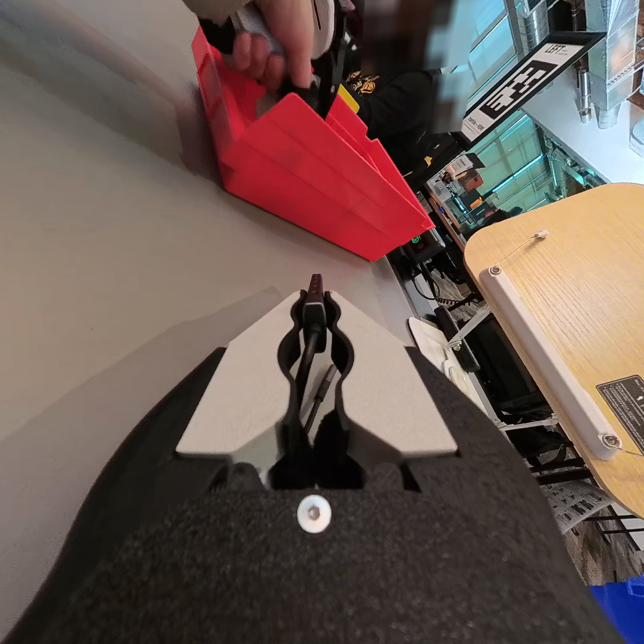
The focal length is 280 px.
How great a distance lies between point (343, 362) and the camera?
103 millimetres

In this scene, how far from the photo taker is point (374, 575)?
1.68 inches

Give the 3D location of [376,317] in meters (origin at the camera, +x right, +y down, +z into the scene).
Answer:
(0.070, -0.006, 0.360)

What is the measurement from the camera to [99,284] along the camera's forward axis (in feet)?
0.458

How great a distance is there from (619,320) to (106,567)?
1.411 ft

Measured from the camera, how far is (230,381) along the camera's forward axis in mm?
82

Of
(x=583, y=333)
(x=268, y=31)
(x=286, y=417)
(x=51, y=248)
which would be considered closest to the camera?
(x=286, y=417)

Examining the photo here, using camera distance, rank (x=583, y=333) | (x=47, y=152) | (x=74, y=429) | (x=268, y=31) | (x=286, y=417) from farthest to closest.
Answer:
1. (x=583, y=333)
2. (x=268, y=31)
3. (x=47, y=152)
4. (x=74, y=429)
5. (x=286, y=417)

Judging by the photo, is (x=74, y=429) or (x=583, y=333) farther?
(x=583, y=333)

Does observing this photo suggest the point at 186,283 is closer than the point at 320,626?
No

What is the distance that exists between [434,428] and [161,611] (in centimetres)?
6.1

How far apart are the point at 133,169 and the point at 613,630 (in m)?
0.279

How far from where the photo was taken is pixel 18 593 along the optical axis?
0.263 feet

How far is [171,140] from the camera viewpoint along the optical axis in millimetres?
242

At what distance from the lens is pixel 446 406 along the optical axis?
0.075 m

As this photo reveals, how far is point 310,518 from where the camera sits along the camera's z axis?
5.3 cm

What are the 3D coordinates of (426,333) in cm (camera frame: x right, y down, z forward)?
(17.2, 1.9, 45.9)

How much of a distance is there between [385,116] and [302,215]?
3.136ft

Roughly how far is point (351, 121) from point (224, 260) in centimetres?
36.4

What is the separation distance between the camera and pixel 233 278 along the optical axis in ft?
0.693

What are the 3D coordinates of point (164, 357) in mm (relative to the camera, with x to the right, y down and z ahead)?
(-83, 19, 144)

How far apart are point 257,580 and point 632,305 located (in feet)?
1.405

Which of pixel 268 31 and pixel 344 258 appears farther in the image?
pixel 344 258
